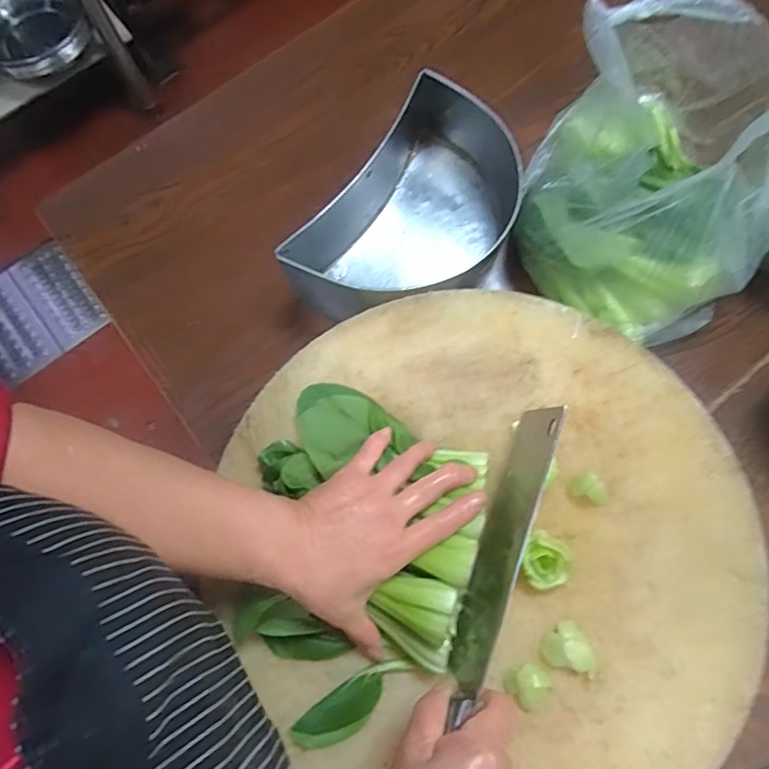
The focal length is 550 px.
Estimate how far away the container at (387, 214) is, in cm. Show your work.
Opposite edges: (499, 116), (333, 319)
Real size ≈ 25.2 cm
Size in pixels = √((499 - 333)² + (319 - 116)²) = 262 px
Distance = focal length × real size / size in pixels = 550 × 25.2 / 262 = 52.9 cm
